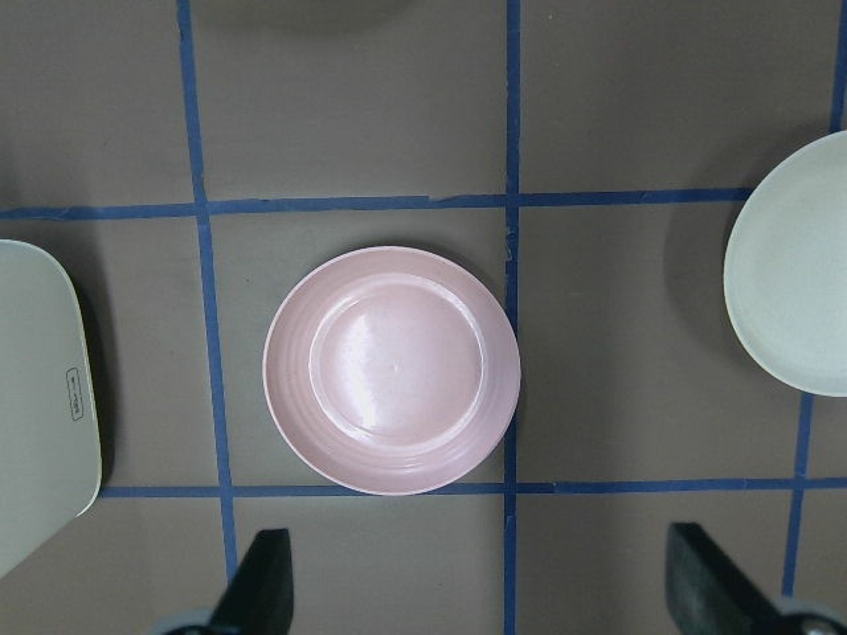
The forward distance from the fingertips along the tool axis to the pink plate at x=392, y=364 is 34.3 cm.
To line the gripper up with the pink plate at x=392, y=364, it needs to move 4.4 cm left.
